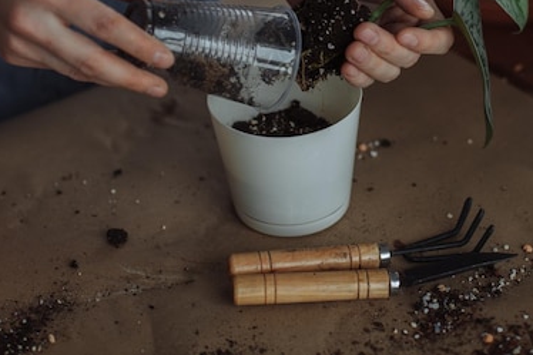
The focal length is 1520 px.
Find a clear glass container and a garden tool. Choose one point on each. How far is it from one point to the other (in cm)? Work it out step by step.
Clear glass container: pixel (225, 46), depth: about 109.2 cm
Garden tool: pixel (355, 267), depth: about 113.1 cm
Gap across the image: about 18.9 cm
Depth gap = 113.1 - 109.2 = 3.9 cm
Straight-line distance = sqrt(gap across the image^2 + depth gap^2) = sqrt(18.9^2 + 3.9^2) = 19.3 cm
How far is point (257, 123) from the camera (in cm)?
119.3
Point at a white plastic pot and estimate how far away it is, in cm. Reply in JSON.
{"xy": [291, 163], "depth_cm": 114.4}
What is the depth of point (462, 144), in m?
1.27
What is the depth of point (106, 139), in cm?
130.5
